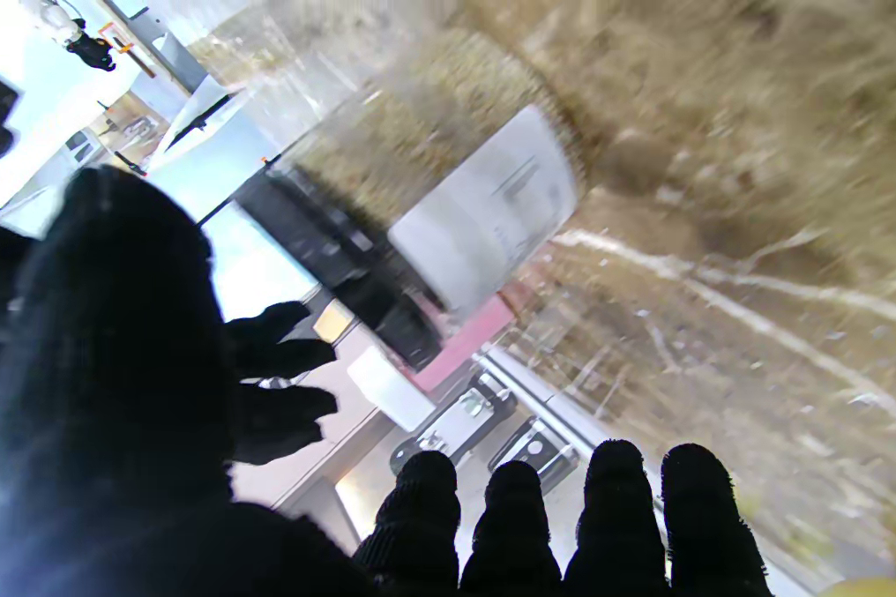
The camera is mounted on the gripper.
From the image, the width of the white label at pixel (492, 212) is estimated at 1.4 in.
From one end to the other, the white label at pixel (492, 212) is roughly 2.2 in.
